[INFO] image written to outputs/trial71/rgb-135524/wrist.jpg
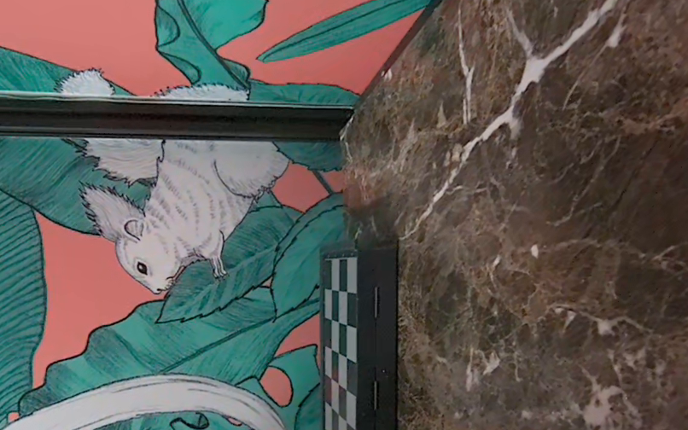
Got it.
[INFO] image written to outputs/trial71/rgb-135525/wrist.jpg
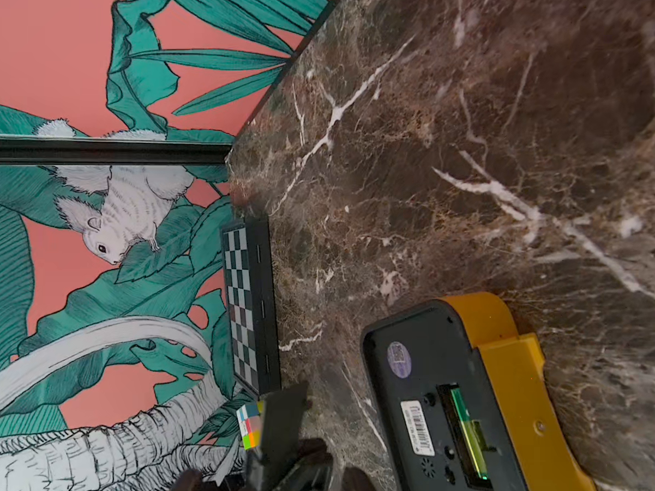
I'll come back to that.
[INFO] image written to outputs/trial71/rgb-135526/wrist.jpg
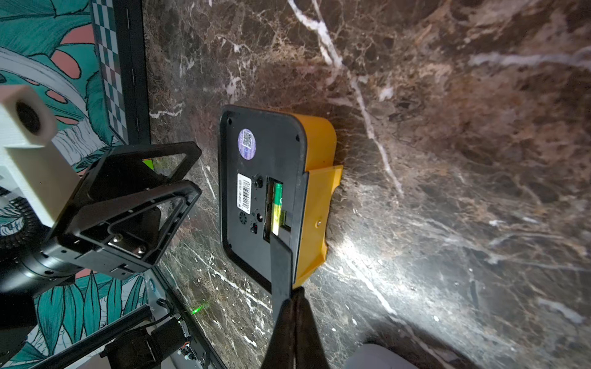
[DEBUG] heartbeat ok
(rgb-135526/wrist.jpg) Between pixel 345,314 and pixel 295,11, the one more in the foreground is pixel 295,11.
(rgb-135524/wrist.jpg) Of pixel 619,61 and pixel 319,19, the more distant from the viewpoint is pixel 319,19.
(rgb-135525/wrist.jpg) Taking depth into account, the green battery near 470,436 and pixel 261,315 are 34 cm apart.
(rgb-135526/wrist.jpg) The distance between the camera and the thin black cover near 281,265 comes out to 10 cm.
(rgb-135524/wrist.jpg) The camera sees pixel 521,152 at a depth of 33 cm.
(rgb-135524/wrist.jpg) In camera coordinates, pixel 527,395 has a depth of 31 cm.
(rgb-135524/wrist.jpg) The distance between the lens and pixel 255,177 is 69 cm.
